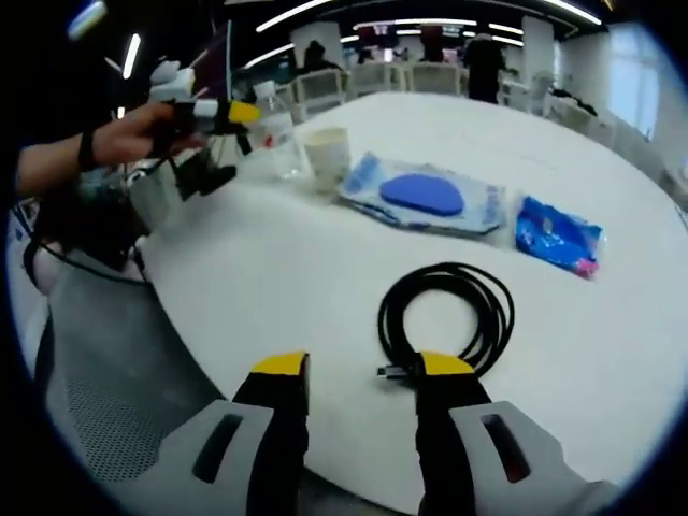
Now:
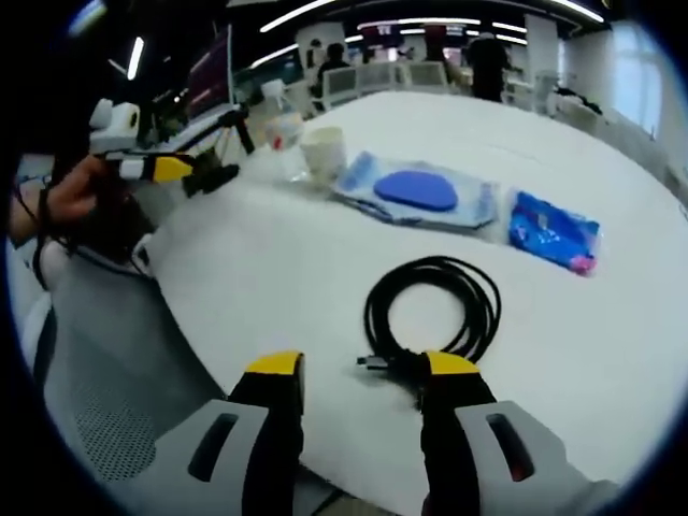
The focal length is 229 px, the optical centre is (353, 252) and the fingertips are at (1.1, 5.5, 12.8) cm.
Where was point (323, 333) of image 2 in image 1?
[331, 338]
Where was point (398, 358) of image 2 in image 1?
[414, 366]
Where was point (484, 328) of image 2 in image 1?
[496, 336]
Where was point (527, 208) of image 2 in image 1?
[532, 212]
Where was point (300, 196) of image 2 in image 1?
[304, 199]
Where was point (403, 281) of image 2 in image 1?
[417, 287]
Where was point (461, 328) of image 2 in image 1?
[474, 336]
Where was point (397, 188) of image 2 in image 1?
[403, 192]
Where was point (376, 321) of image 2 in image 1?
[391, 329]
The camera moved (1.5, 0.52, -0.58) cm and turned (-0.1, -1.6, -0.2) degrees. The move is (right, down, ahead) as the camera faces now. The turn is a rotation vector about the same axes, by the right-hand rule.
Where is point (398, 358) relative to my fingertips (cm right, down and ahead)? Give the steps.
Same point in image 1: (414, 366)
Lens distortion: too large to triangulate
Estimated depth ≈ 14.1 cm
Right of the camera ≈ 3.1 cm
Down from the camera ≈ 7.2 cm
Offset = (right, down, depth) - fingertips = (3.1, 7.2, 14.1) - (1.1, 5.5, 12.8) = (2.0, 1.7, 1.3) cm
Would the fingertips close on that exact spot? maybe
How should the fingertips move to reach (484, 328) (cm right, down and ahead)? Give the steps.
Same point in image 1: (496, 336)
Lens distortion: too large to triangulate
Estimated depth ≈ 14.4 cm
Right of the camera ≈ 9.8 cm
Down from the camera ≈ 5.7 cm
Offset = (right, down, depth) - fingertips = (9.8, 5.7, 14.4) - (1.1, 5.5, 12.8) = (8.7, 0.2, 1.6) cm
Would the fingertips close on that exact spot? no
